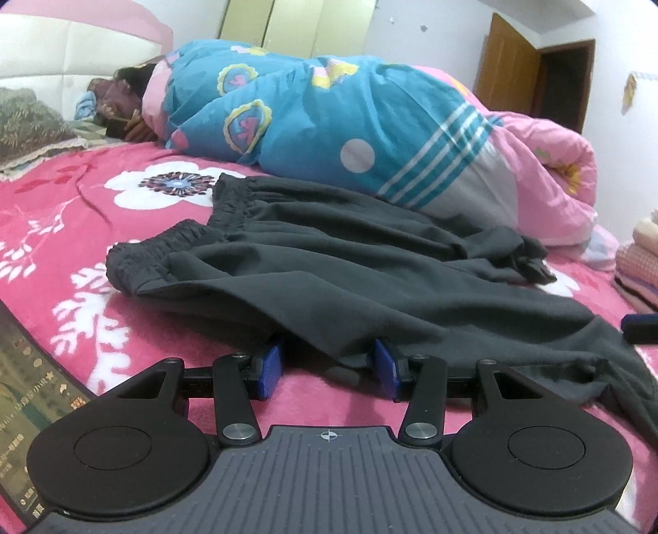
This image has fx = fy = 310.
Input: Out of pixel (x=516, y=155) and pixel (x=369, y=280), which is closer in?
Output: Pixel (x=369, y=280)
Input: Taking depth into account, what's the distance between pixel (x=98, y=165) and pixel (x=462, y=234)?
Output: 0.657 meters
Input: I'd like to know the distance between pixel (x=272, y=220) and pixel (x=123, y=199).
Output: 0.214 meters
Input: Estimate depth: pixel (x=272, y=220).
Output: 0.287 meters
